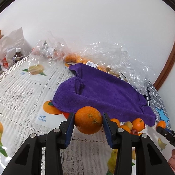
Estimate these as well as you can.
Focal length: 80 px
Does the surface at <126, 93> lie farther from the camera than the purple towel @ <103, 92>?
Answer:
Yes.
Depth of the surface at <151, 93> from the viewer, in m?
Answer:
Approx. 0.401m.
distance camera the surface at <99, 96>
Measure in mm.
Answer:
Approx. 250mm.
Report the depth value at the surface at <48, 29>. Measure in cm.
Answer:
Approx. 37.0cm.
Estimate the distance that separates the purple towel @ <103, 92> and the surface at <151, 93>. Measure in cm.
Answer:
Approx. 36.5cm.
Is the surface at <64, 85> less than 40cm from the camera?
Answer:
Yes.
